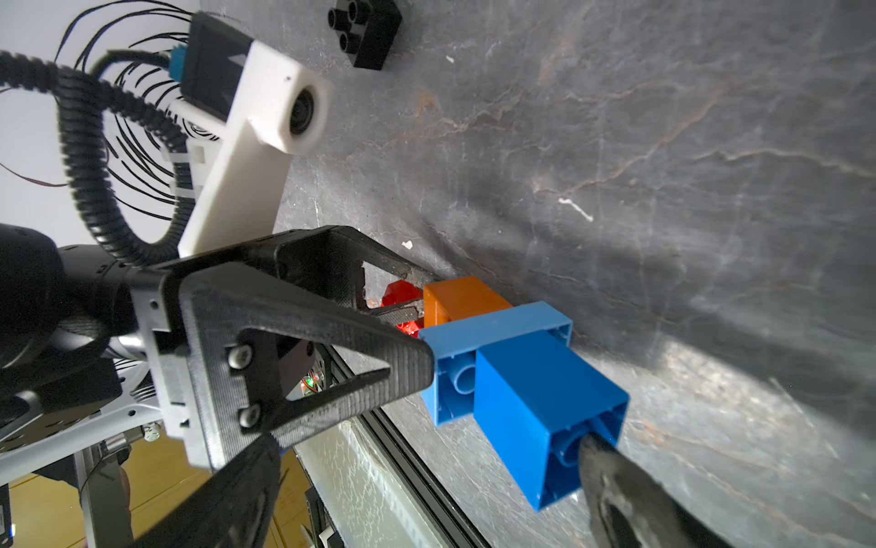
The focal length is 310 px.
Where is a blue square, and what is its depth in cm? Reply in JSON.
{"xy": [534, 415], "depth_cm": 8.7}
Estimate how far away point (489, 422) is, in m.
0.109
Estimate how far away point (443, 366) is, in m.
0.113
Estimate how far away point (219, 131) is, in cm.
11.8
